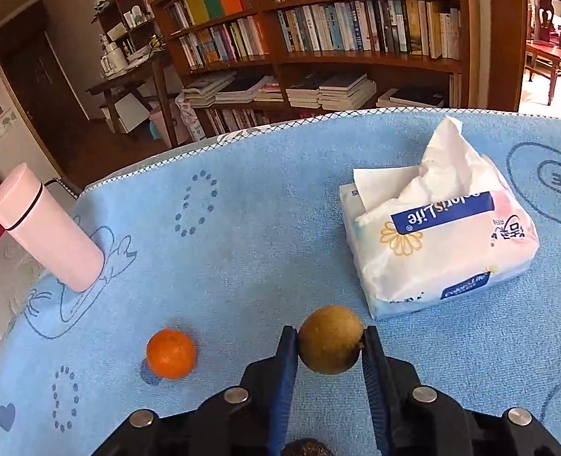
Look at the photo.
closer: the tissue pack at (438, 240) or the small tan round fruit at (331, 340): the small tan round fruit
depth gap the surface at (397, 58) vs the surface at (481, 285): 76.6 cm
viewer distance to the surface at (403, 98): 111.3 cm
distance the tissue pack at (438, 240) to the small tan round fruit at (331, 340): 10.2 cm
real distance the surface at (97, 395) to the surface at (397, 58): 118.2 cm
